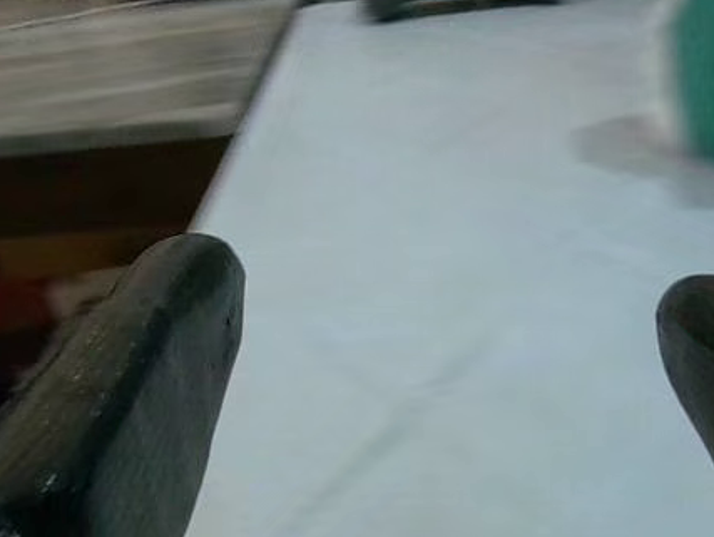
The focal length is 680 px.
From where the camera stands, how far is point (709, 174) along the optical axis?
1.037ft

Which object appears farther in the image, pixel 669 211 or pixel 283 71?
pixel 283 71

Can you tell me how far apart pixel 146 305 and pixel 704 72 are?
0.952 feet

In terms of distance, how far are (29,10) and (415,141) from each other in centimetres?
67.2

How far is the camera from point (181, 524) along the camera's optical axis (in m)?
0.08

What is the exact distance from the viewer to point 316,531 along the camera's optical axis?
0.18 meters

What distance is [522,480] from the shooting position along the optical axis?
0.18 meters

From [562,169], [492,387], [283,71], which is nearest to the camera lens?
[492,387]

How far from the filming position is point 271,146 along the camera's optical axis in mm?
406

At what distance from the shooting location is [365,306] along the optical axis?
25.8 cm

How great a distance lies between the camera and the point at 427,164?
0.36 meters

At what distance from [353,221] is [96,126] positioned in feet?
0.78

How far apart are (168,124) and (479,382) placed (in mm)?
320

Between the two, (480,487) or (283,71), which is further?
(283,71)

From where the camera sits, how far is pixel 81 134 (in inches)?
18.35

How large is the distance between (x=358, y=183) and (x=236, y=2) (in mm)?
511

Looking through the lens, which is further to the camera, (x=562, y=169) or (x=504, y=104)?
(x=504, y=104)

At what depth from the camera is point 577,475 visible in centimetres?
18.3

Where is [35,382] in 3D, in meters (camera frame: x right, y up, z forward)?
(-0.031, -0.011, 0.068)

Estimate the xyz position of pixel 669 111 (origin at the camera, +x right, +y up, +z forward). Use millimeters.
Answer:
(150, 76, 313)

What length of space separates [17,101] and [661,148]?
1.508 ft

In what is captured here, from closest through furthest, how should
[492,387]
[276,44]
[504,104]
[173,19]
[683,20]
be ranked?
[492,387]
[683,20]
[504,104]
[276,44]
[173,19]

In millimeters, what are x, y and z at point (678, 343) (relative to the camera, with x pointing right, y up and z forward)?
(47, -11, 96)
